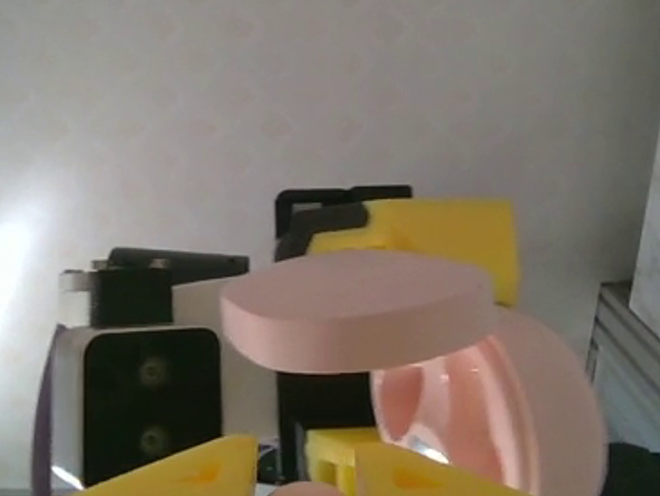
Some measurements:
- If you stretched a string from the spot at pixel [621, 35] straight to the spot at pixel [463, 85], how long would it be? Report lengths in millimeters. Answer in JSON.
- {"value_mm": 168}
- What's the distance from my viewpoint to the spot at pixel [225, 362]? Report lengths in millimeters. Answer in JSON.
- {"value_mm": 205}
- In this picture, how far from the camera is the spot at pixel [463, 85]? Report lengths in millimeters. Answer in JSON.
- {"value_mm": 718}
- Between the spot at pixel [179, 55] and the spot at pixel [411, 265], what's closest to the camera? Answer in JSON.
- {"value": "spot at pixel [411, 265]"}
- Quick one: depth of the spot at pixel [331, 415]? Report lengths in millimeters. Answer in JSON.
- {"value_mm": 204}
